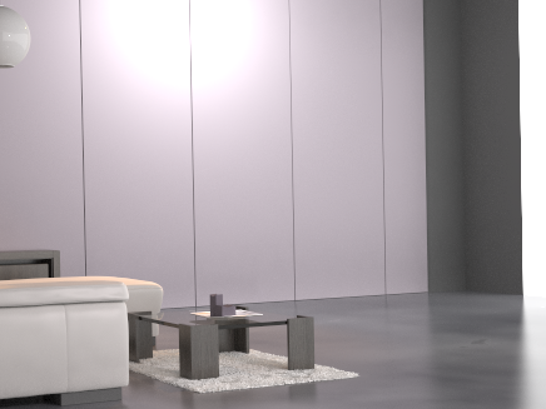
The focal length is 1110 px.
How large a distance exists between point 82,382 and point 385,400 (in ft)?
4.37

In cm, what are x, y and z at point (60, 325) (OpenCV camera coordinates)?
(-93, 53, 482)

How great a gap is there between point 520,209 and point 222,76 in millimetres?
3058

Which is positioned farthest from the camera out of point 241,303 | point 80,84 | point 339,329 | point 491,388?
point 241,303

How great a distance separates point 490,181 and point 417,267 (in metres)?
1.08

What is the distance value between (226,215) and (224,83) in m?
1.18

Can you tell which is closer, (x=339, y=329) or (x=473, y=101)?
(x=339, y=329)

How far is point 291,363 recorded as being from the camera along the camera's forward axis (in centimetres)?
569

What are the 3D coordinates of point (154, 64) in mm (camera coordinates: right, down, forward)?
(-1021, -1209, 9589)

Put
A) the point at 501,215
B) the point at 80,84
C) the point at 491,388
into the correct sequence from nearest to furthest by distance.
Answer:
the point at 491,388 → the point at 80,84 → the point at 501,215

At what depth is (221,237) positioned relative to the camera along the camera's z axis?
388 inches

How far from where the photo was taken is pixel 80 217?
9.25 metres

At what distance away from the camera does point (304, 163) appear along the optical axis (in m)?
10.3

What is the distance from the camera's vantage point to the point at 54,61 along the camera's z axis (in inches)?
361

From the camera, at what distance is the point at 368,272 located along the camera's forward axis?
1059 cm

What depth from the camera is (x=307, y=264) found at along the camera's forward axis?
10.3 metres

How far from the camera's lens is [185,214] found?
970 centimetres

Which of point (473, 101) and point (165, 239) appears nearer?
point (165, 239)

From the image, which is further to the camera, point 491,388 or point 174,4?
point 174,4

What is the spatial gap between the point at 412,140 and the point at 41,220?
3773mm

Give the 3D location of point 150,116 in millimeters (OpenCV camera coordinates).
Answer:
(-1052, -754, 9561)

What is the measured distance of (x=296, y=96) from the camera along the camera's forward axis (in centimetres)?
1024

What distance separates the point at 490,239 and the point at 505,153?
0.86 m
